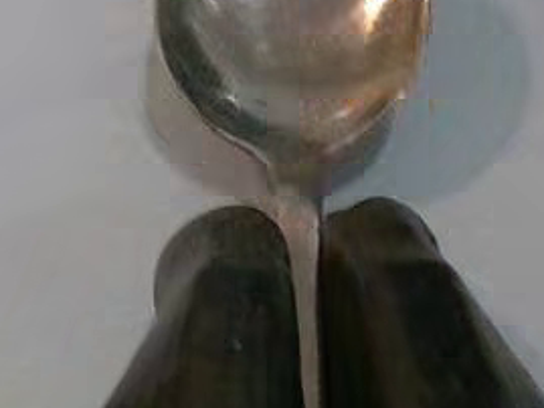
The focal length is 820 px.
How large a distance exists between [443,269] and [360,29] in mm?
54

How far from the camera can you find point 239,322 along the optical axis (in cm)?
7.2

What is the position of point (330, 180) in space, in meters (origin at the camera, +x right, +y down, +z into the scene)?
(0.009, -0.004, 0.122)

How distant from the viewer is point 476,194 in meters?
0.118

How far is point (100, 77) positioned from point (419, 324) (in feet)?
0.263

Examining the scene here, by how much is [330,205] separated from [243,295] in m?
0.049

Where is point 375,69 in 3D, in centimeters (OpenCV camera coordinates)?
(1.5, -2.0, 12.2)

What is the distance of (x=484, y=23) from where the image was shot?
13.9 centimetres

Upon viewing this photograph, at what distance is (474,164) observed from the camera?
0.396 feet

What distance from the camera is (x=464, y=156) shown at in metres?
0.122

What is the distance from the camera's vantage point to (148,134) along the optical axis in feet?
0.409

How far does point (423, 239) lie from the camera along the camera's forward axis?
3.35 inches

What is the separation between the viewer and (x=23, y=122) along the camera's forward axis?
0.425 feet

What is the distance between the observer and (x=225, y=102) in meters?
0.121

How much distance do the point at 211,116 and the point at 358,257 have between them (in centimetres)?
4.7

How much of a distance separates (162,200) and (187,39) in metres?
0.025

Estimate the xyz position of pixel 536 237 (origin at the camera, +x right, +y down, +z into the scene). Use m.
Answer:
(0.036, 0.004, 0.114)

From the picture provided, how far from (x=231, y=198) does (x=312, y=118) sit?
1.7 centimetres
